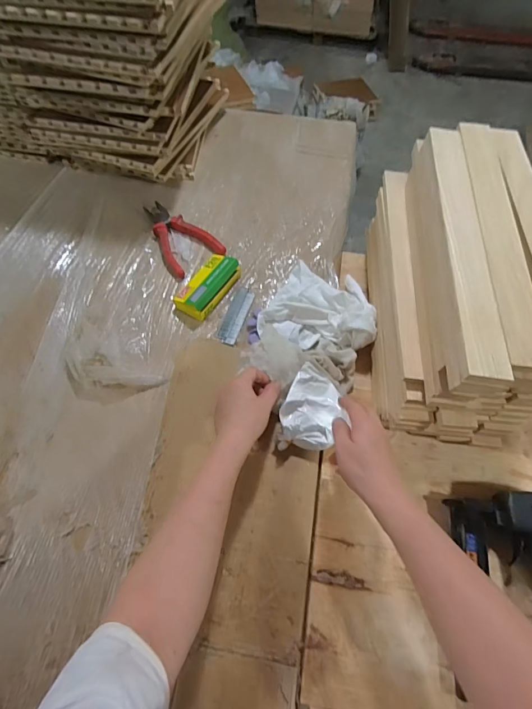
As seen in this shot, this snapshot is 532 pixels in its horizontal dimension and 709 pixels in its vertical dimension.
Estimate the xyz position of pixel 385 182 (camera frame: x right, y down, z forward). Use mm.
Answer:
(190, -273, 599)

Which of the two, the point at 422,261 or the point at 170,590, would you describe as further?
the point at 422,261

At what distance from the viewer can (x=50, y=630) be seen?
436 millimetres

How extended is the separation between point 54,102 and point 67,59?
121mm

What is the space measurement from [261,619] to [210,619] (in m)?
0.060

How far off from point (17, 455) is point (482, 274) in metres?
0.634

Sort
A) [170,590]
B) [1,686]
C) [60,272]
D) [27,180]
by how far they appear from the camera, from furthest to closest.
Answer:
1. [27,180]
2. [60,272]
3. [1,686]
4. [170,590]

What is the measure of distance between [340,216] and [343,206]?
2.9cm

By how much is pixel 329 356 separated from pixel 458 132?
346 millimetres

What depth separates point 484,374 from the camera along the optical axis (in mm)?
337

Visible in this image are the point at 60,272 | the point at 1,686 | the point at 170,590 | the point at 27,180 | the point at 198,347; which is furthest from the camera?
the point at 27,180

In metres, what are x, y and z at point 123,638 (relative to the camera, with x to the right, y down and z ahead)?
(-0.112, 0.224, 0.298)

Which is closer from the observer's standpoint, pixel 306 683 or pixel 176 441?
pixel 306 683

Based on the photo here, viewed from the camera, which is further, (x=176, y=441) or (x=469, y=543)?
(x=176, y=441)

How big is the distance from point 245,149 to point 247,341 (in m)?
0.514

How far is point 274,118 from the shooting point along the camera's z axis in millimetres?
926

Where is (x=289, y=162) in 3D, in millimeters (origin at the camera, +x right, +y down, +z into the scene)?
(54, -434, 852)

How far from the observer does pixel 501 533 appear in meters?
0.474

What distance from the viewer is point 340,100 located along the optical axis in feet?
5.948

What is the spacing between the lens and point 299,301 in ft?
2.086

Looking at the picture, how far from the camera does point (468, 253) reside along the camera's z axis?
1.319ft

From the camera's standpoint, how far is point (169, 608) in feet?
1.082

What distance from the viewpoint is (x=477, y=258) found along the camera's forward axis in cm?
39.8
